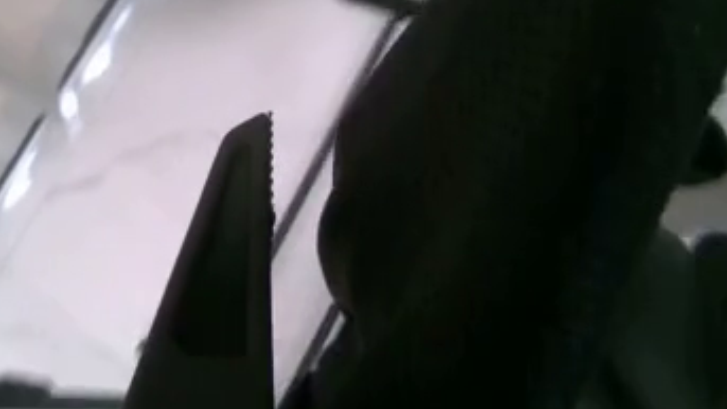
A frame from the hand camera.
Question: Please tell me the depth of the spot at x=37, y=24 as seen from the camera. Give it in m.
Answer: 1.29 metres.

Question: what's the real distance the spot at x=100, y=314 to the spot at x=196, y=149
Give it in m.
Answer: 0.36 metres.

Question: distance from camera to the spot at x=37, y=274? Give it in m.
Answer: 1.31 metres.

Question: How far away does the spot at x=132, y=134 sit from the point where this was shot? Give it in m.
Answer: 1.35 metres.

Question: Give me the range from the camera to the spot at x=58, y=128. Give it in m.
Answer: 1.39 metres.

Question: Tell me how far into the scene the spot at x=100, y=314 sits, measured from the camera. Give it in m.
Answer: 1.25 metres.

